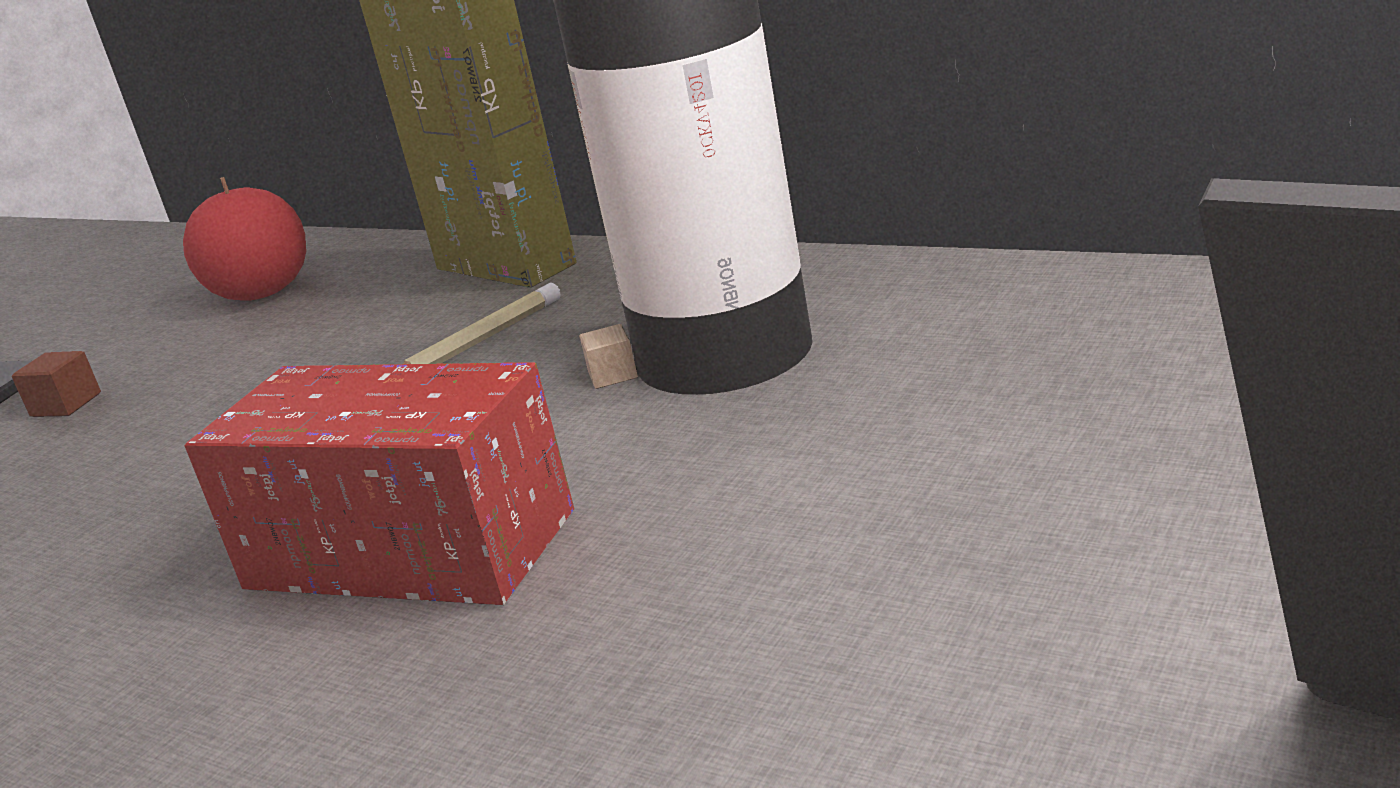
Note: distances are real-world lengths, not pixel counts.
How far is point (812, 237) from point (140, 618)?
59.6cm

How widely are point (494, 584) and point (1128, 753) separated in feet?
0.764

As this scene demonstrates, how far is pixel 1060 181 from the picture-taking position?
895mm

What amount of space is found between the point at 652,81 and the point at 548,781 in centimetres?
29.3

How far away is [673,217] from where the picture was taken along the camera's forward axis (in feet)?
1.956

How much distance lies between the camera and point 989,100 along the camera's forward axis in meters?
0.893

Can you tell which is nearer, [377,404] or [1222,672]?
[1222,672]

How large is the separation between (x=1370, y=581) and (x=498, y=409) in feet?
0.974

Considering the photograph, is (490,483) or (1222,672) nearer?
(1222,672)

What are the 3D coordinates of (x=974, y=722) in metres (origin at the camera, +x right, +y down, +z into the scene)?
(0.082, 0.098, 0.407)

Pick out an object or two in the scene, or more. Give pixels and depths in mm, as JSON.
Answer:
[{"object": "box", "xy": [386, 480], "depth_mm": 497}]

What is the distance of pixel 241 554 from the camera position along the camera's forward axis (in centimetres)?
54.3

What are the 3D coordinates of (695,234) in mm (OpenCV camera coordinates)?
(-2, -70, 599)

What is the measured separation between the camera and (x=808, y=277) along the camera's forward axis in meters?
0.739

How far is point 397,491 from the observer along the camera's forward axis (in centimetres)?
49.8

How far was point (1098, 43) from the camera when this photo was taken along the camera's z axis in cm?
84.0

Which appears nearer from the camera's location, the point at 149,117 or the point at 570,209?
the point at 570,209

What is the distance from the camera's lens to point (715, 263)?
60.5 centimetres
